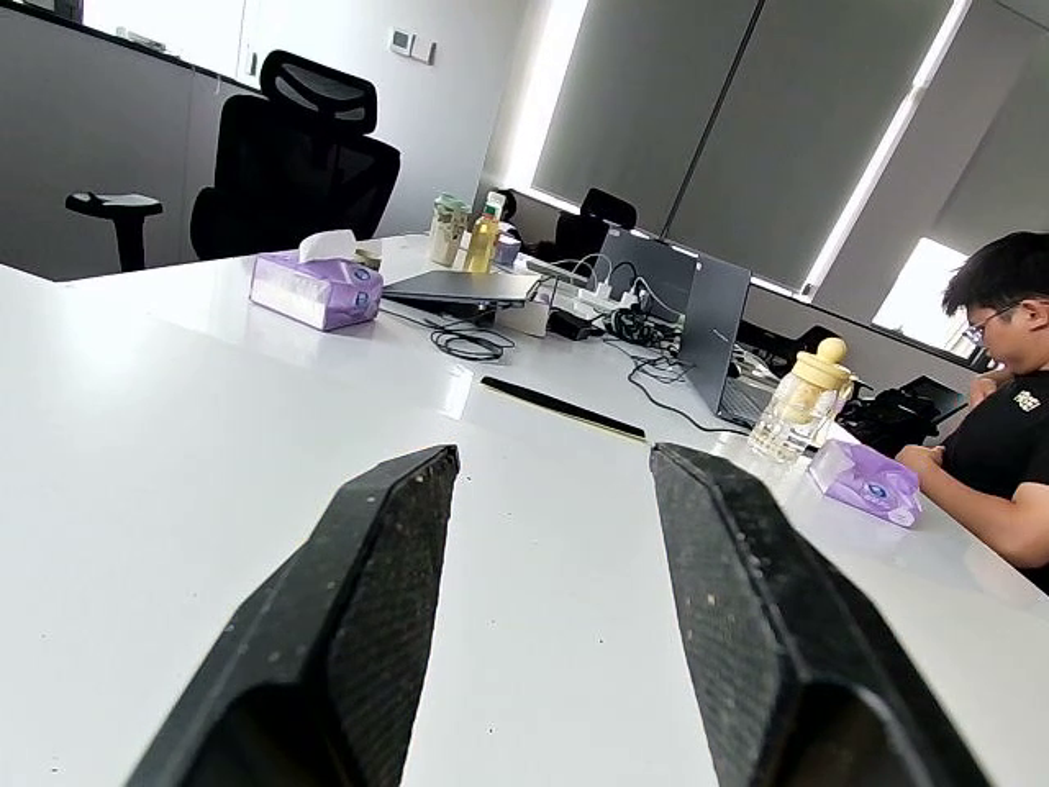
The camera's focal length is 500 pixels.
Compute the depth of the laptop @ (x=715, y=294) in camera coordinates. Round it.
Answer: 88cm.
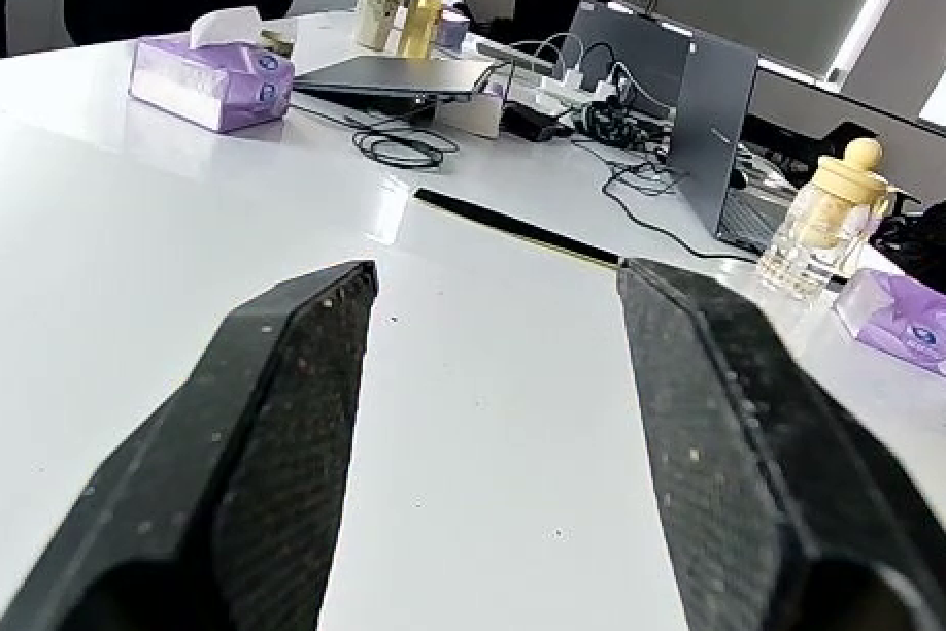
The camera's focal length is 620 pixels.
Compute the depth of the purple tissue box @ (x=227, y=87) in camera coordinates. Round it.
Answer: 56cm.
